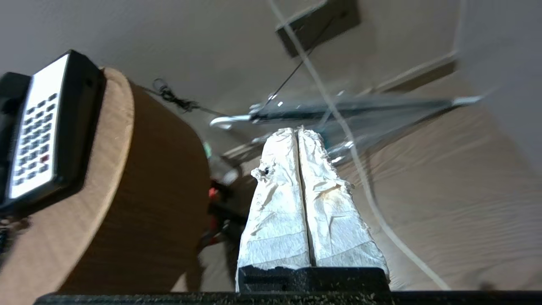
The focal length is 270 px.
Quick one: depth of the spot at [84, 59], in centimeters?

39.6 cm.

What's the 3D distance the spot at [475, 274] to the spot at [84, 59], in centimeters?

85.8 cm.

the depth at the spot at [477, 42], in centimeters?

62.0 cm.

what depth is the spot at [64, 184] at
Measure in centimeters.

30.8 cm.

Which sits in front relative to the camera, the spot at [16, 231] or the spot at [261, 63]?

The spot at [16, 231].

